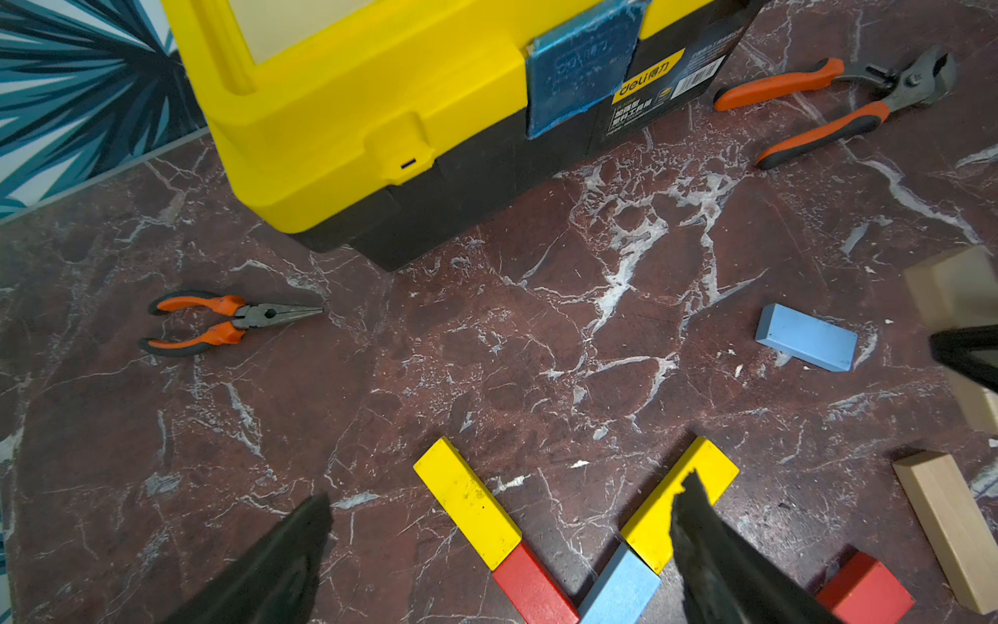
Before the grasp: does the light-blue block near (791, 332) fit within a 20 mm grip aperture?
No.

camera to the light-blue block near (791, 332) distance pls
The depth is 0.264 m.

